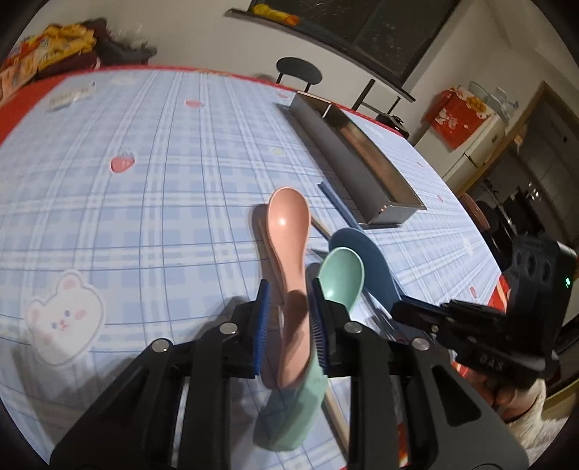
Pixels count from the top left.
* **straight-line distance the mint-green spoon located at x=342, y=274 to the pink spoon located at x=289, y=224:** 5.5 cm.
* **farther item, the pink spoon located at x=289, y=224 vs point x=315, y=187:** Point x=315, y=187.
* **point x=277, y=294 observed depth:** 14.6 cm.
